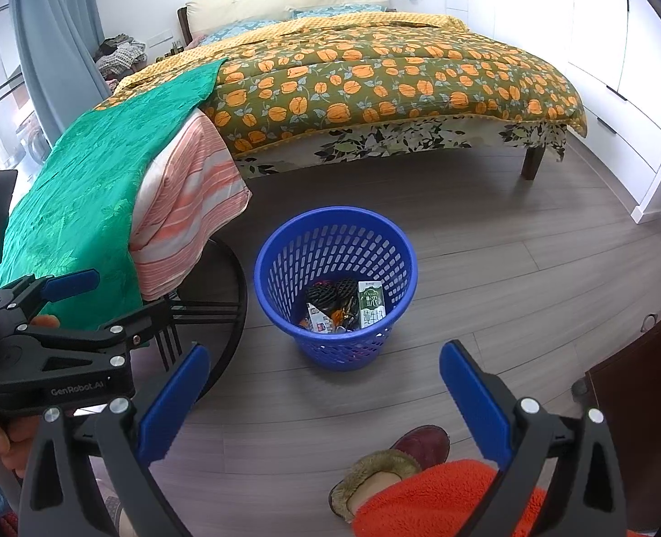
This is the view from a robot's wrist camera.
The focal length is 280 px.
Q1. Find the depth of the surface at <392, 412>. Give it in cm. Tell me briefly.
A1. Somewhere near 51.7cm.

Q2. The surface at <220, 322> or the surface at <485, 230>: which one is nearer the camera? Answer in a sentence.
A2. Pretty sure it's the surface at <220, 322>.

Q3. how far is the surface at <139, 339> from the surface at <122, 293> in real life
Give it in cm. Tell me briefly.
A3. Roughly 16.0cm.

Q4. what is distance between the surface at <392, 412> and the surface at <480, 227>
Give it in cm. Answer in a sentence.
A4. I get 59.6cm.

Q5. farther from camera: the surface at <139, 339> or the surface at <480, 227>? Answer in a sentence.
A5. The surface at <480, 227> is further.

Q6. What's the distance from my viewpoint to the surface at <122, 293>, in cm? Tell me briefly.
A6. About 23.1cm.

